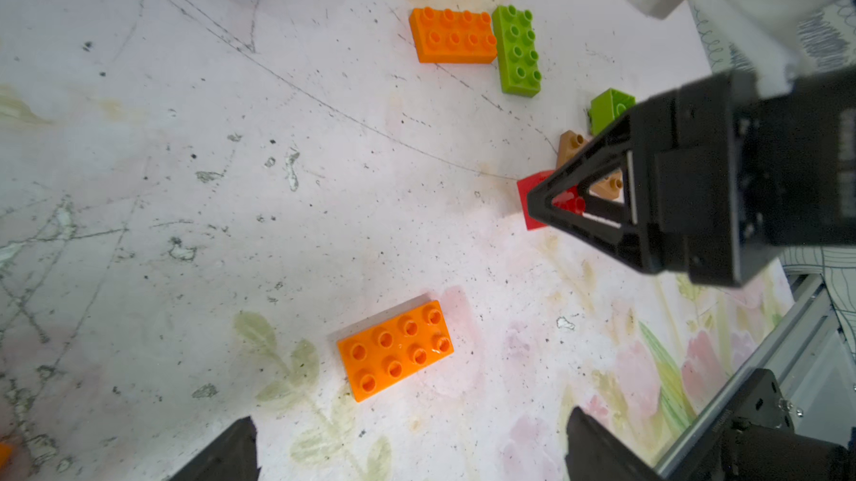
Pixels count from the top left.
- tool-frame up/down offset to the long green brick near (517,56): up by 10.3 centimeters
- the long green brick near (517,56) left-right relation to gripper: right
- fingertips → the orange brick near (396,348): 8.6 centimeters
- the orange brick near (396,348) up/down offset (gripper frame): down by 3.8 centimeters
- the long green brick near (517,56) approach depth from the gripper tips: 21.9 centimeters
